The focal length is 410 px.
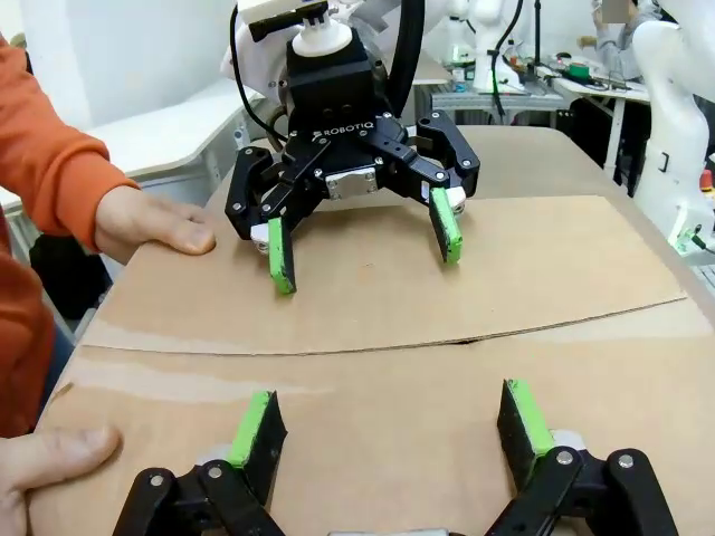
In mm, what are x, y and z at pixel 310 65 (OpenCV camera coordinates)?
(-28, -125, 220)

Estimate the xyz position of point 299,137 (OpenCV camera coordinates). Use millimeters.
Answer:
(-37, -88, 249)

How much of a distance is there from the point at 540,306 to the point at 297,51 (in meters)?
0.197

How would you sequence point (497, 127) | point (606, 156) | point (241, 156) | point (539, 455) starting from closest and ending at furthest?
point (539, 455)
point (241, 156)
point (497, 127)
point (606, 156)

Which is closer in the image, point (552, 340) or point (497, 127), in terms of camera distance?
point (552, 340)

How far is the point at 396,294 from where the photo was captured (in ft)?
0.679

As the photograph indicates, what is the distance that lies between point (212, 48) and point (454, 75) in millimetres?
1552

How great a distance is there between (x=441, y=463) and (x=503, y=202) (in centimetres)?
19.8

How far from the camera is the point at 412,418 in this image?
145mm

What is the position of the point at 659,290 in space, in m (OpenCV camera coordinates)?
(0.164, 0.009, 0.177)

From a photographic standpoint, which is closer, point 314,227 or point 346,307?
point 346,307

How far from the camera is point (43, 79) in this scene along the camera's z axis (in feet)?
3.821

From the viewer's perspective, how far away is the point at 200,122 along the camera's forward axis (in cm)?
91.0

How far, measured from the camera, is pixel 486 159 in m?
0.572

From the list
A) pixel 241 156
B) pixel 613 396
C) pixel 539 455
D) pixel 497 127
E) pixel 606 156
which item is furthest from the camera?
pixel 606 156

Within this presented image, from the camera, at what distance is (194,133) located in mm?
839

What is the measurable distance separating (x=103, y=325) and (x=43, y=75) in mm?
1713

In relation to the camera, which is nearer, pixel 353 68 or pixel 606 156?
pixel 353 68

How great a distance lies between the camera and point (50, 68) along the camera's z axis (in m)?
1.143

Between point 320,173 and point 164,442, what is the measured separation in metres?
0.169

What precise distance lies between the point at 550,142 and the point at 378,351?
2.025ft

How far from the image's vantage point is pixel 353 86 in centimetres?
22.6

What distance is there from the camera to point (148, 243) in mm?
267
